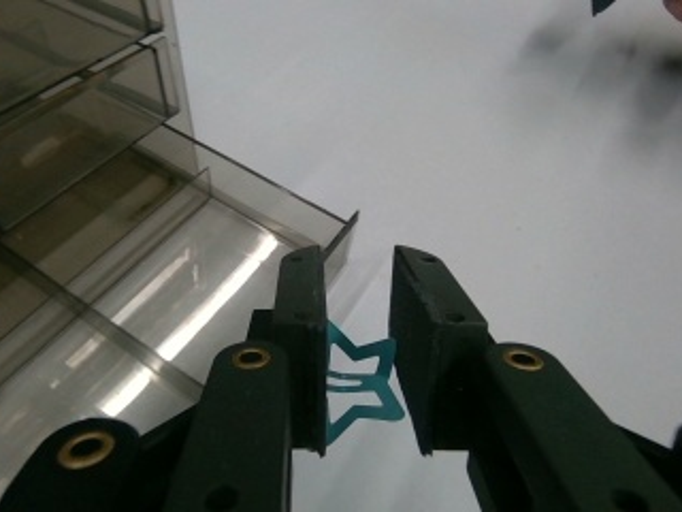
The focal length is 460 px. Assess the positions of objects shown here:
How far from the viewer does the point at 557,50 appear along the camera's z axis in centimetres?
32.3

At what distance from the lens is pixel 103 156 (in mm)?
153

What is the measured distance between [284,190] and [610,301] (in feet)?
0.452

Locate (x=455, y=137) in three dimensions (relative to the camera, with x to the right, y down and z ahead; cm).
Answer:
(6.0, -6.3, 24.7)

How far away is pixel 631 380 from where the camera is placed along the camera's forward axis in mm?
170

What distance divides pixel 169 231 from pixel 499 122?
0.612ft

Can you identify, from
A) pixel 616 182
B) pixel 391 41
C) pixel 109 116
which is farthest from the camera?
pixel 391 41

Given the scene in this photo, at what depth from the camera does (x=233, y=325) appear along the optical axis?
0.162 meters

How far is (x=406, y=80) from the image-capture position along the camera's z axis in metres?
0.277

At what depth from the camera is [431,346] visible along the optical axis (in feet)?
0.245

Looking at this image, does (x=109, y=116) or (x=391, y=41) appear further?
(x=391, y=41)

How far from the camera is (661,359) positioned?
177 mm

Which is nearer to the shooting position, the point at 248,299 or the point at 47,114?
the point at 47,114

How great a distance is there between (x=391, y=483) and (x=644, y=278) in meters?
0.142

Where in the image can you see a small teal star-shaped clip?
(363, 380)

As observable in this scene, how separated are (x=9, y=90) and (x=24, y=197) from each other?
0.032 meters

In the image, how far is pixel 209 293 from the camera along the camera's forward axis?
0.169m

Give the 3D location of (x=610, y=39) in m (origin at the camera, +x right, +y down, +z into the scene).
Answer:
(0.195, -0.157, 0.343)
